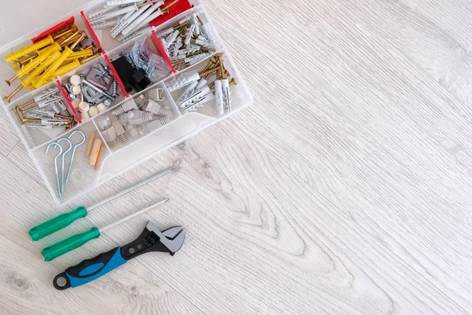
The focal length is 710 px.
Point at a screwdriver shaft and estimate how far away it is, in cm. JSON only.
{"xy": [131, 188], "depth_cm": 87.3}
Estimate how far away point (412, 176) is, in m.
0.906
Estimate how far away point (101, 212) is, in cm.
87.8
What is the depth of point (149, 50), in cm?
86.3
